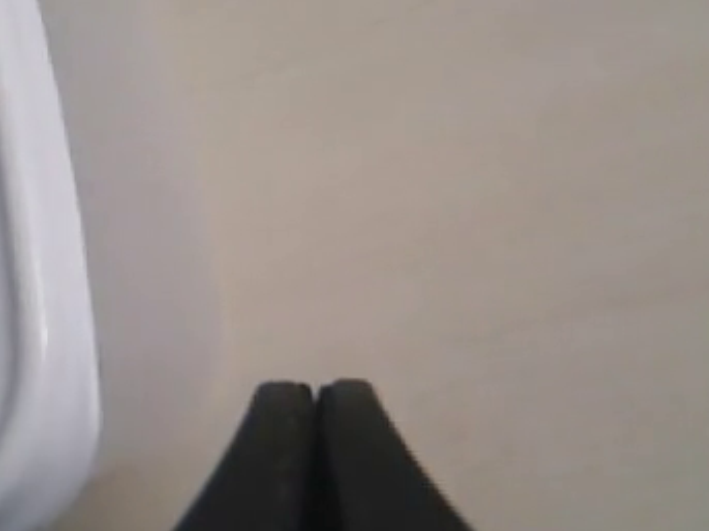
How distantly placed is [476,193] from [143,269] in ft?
0.222

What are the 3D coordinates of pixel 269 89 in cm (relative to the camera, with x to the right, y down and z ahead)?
(-1.6, -3.4, 19.4)

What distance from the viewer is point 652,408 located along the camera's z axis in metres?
0.169

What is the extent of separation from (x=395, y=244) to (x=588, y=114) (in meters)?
0.040

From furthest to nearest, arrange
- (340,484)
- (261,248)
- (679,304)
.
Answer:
(261,248), (679,304), (340,484)

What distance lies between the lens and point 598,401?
0.562ft

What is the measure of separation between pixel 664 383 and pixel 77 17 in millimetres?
135

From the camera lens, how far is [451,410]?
0.587 feet

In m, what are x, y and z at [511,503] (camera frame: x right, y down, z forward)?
(0.026, 0.039, 0.175)

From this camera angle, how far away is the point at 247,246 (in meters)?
0.193

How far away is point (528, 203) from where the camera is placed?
6.95 inches

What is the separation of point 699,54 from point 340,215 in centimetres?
6.7

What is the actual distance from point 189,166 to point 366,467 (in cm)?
11.4

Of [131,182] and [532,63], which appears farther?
[131,182]

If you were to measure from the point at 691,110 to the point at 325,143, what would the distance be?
0.064m

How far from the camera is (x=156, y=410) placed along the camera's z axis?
0.648 feet

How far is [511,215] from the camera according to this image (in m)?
0.177

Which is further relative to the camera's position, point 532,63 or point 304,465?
point 532,63

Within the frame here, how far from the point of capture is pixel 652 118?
171 mm

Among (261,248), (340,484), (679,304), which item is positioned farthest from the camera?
(261,248)

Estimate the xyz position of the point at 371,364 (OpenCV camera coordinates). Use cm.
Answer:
(0.3, 1.8, 18.4)

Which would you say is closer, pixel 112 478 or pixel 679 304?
pixel 679 304

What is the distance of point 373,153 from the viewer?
0.611ft
